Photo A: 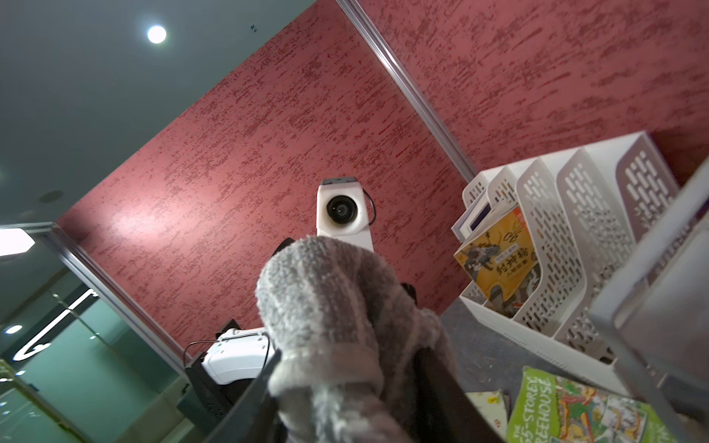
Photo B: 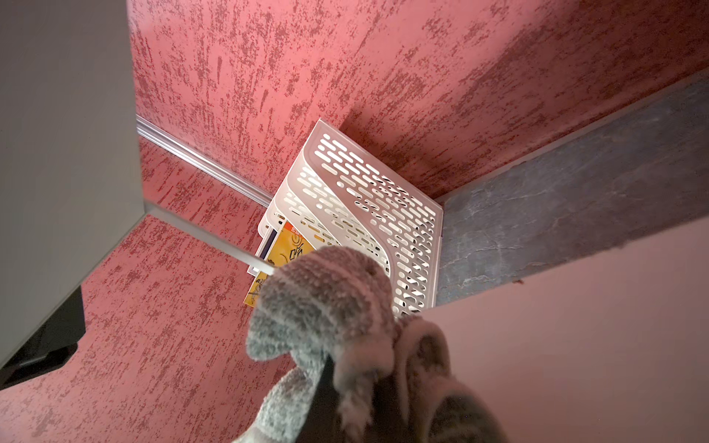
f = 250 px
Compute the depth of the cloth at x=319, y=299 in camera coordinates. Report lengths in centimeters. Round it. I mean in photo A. 7 cm
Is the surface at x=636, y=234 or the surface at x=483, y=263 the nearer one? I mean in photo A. the surface at x=636, y=234
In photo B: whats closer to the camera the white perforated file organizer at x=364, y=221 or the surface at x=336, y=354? the surface at x=336, y=354
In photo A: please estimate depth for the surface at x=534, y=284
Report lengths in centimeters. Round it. 54 cm
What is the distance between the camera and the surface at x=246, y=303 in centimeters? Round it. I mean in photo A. 75 cm
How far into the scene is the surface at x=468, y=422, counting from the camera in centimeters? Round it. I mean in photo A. 6 cm
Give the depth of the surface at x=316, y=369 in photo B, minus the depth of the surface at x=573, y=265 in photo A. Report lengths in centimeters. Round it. -45 cm
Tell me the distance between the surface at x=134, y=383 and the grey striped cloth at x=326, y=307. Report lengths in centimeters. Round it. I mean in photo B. 76 cm
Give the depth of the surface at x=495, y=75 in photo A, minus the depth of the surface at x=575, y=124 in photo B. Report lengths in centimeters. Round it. 21 cm
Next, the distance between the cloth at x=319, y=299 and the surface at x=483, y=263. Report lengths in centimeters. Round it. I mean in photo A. 55 cm
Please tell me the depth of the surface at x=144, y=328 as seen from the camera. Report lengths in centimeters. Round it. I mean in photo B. 59 cm
